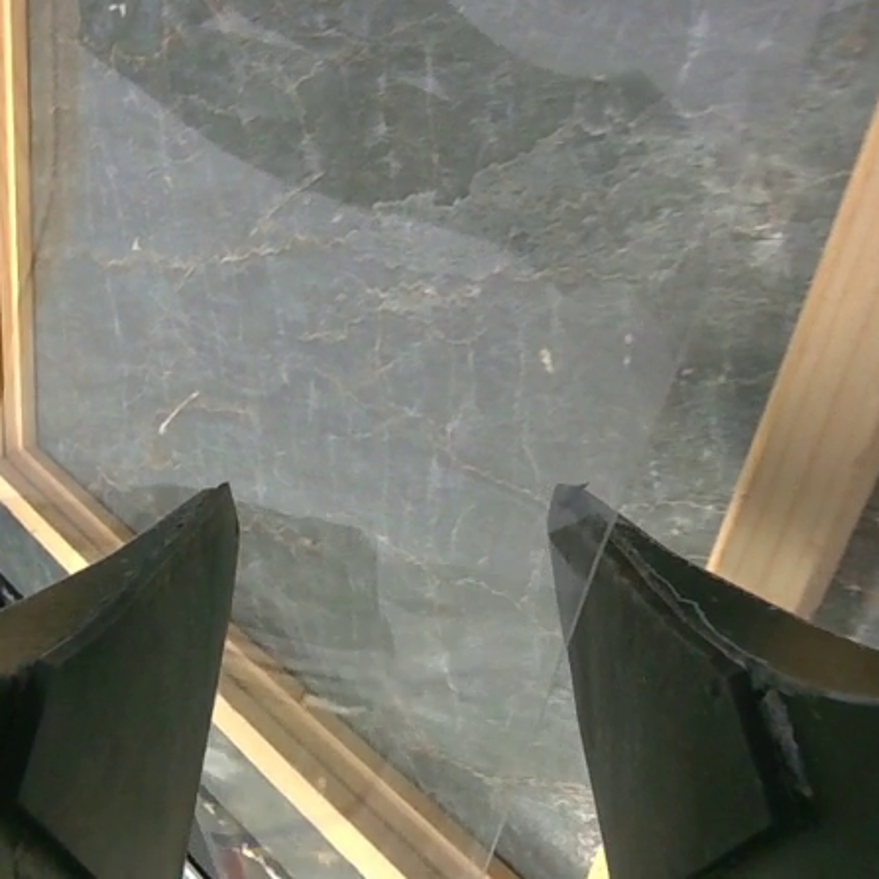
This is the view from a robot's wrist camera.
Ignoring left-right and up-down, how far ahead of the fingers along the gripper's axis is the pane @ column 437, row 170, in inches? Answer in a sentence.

Along where the gripper points, the separation between its tips and the pane @ column 437, row 170 is 3.3 inches.

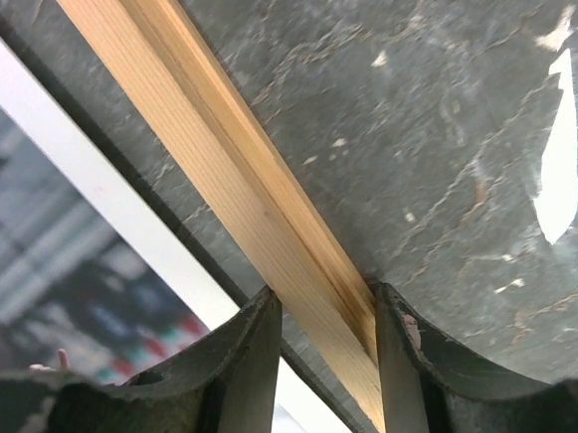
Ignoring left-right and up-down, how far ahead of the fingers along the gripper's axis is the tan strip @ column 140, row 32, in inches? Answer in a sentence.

Along where the gripper points, the separation between its tips and the tan strip @ column 140, row 32 is 1.4 inches.

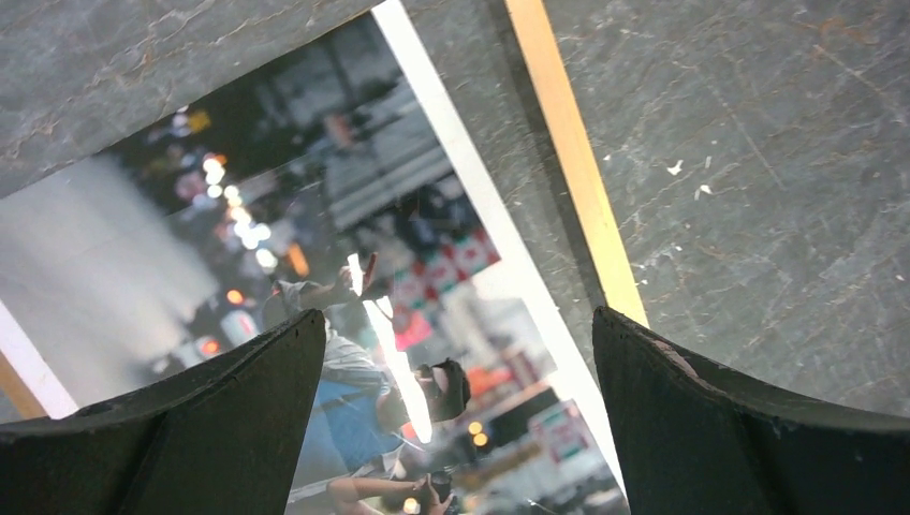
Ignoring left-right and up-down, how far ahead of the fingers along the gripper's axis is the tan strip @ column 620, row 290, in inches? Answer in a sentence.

Along where the gripper points, the separation between its tips and the tan strip @ column 620, row 290 is 3.7 inches.

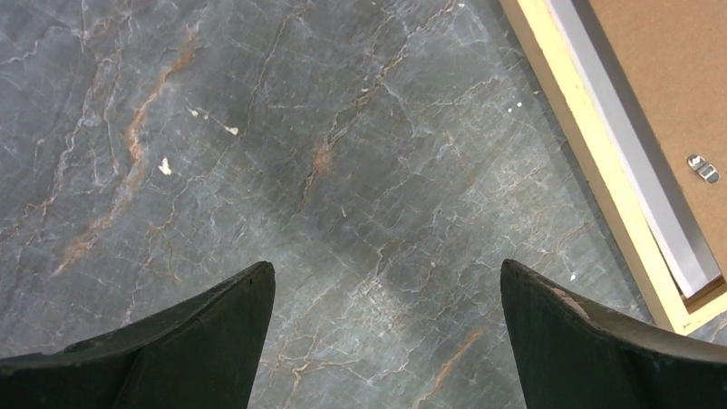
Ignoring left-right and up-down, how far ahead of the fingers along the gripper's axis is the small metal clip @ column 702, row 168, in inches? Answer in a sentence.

Along where the gripper points, the separation between its tips and the small metal clip @ column 702, row 168 is 3.8 inches.

